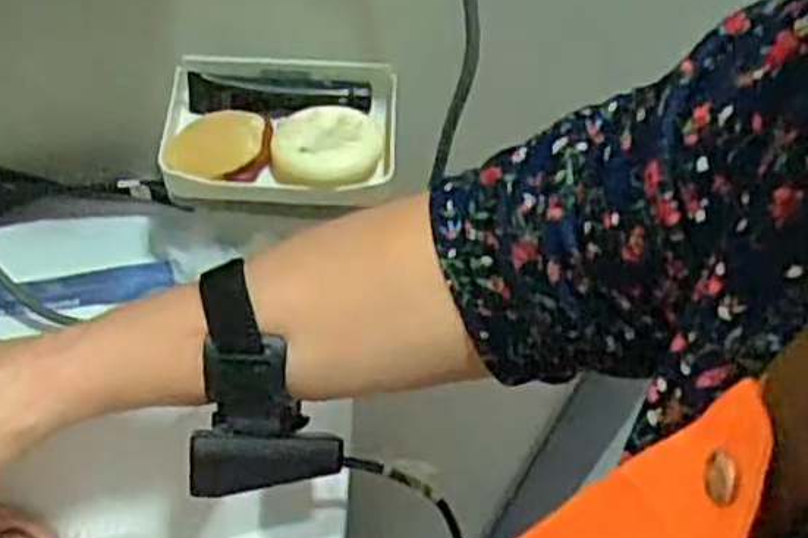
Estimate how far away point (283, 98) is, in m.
0.509
